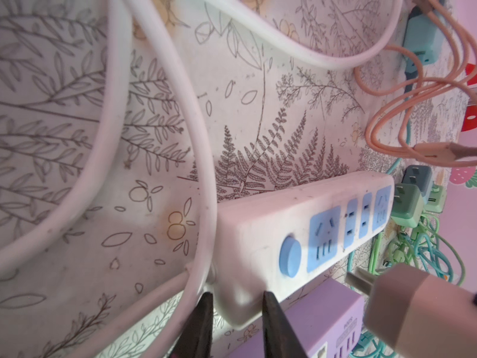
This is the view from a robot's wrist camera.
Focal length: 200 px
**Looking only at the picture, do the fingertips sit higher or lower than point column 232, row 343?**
Higher.

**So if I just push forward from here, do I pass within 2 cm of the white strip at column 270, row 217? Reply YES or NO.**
NO.

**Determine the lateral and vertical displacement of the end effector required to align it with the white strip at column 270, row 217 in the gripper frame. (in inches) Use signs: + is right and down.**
0.6, -1.4

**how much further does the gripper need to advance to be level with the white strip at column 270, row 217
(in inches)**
0.6

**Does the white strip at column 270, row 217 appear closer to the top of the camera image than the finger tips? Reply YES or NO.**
YES.

